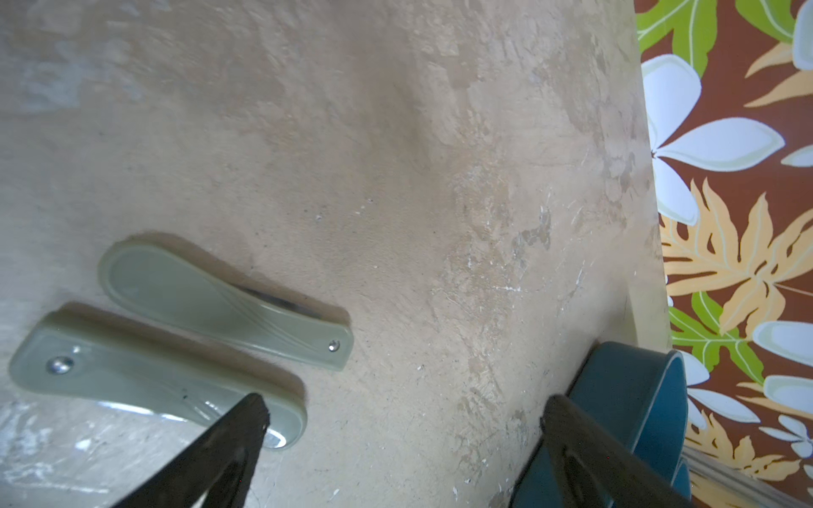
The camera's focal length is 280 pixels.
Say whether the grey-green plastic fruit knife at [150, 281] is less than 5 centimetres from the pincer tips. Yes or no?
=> no
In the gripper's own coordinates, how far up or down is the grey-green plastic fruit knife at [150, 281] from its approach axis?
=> 3.5 centimetres up
